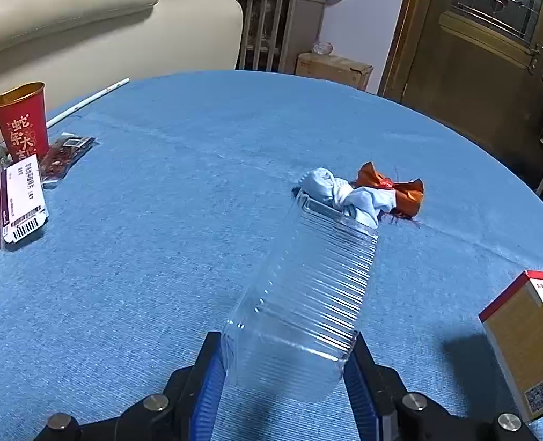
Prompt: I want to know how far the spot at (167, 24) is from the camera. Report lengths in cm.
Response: Approx. 59cm

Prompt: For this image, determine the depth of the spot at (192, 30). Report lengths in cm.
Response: Approx. 66cm

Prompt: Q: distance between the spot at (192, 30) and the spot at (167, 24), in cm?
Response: Approx. 8cm

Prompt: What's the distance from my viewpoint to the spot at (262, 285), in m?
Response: Approx. 0.11m

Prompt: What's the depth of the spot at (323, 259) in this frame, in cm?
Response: Approx. 12cm

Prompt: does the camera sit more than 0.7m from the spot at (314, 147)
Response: Nope

